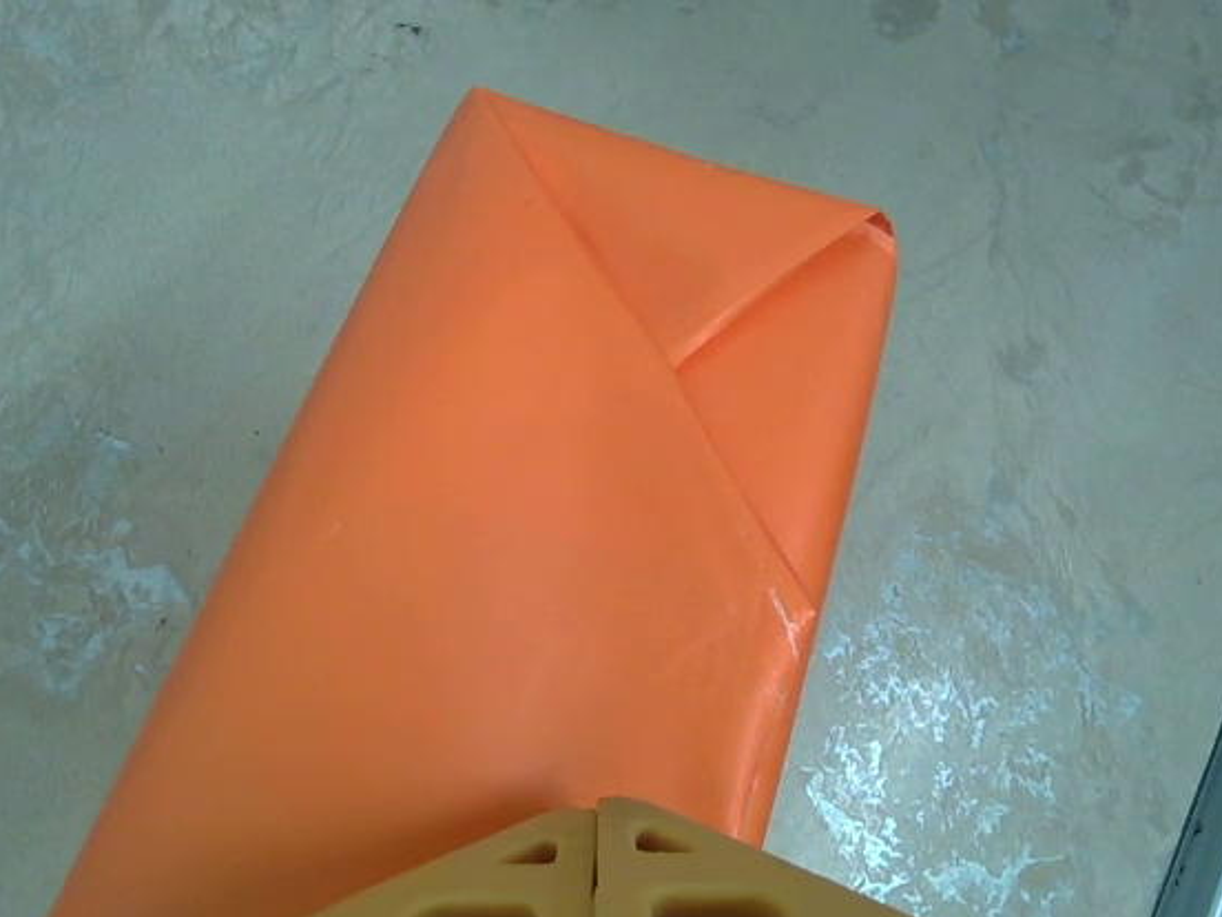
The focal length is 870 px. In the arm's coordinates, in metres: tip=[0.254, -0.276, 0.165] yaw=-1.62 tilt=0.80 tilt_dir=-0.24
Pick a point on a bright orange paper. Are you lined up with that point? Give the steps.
Bright orange paper: at (519, 588)
Going straight down, the gripper lands at: (485, 825)
Error right in the image ~ -0.009 m (as if seen from straight overhead; perspective puts the point's pixel right of the landing spot)
Error up in the image ~ 0.027 m
Image right, in the arm's axes = (cos(yaw), sin(yaw)) = (cos(-1.62), sin(-1.62)) = (-0.049, -0.999)
Image up, in the arm's axes = (-sin(yaw), cos(yaw)) = (0.999, -0.049)
Move = error right * image right + error up * image up = -0.009 * (-0.049, -0.999) + 0.027 * (0.999, -0.049) = (0.027, 0.008) m
Target = tip + move = (0.254, -0.276) + (0.027, 0.008) = (0.281, -0.268) m
Distance to move = sqrt(0.027**2 + 0.008**2) = 0.028 m
Lined up (within 0.02 m)? 0.028 >= 0.02, so no
